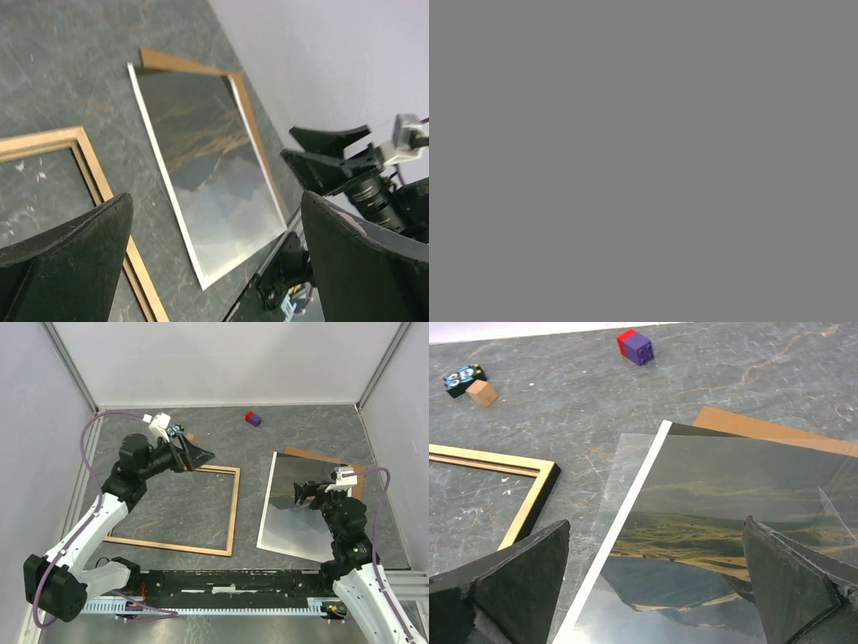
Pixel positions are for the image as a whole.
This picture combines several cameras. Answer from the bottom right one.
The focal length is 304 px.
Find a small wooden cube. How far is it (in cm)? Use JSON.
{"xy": [482, 392], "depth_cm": 50.8}
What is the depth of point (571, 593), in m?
0.33
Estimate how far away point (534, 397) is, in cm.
51.2
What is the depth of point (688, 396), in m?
0.45
